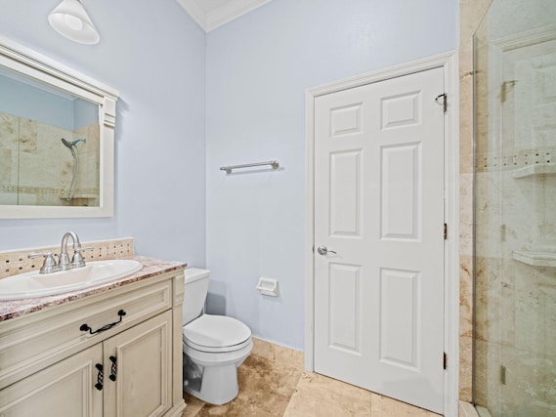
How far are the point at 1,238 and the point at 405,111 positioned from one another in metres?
2.12

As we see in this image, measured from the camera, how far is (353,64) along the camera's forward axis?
1619 millimetres

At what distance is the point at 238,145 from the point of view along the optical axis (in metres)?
2.00

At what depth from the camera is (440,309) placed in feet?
4.65

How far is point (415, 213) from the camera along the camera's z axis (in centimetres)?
147

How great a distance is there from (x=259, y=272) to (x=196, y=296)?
50 cm

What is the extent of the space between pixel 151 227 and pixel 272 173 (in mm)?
947

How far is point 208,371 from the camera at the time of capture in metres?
1.44

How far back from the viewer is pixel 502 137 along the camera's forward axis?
1292 mm

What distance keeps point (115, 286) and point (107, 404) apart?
461mm

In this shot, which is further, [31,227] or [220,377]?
[220,377]

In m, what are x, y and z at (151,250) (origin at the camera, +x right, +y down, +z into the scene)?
(-0.88, 0.29, 1.65)

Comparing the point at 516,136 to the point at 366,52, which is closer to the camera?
the point at 516,136

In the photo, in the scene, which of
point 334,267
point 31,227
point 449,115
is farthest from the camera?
point 334,267

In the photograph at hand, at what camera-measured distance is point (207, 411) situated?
4.47 feet

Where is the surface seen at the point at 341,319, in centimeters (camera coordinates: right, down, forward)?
(42, 74, 165)

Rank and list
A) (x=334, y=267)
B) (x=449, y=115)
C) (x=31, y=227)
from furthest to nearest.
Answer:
(x=334, y=267) → (x=449, y=115) → (x=31, y=227)

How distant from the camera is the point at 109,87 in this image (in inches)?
54.6

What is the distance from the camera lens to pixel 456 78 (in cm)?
138

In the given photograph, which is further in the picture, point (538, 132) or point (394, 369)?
point (394, 369)

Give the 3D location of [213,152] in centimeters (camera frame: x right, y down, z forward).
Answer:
(-57, -49, 212)

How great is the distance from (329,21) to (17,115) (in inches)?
73.5

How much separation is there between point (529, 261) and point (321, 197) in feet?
3.40
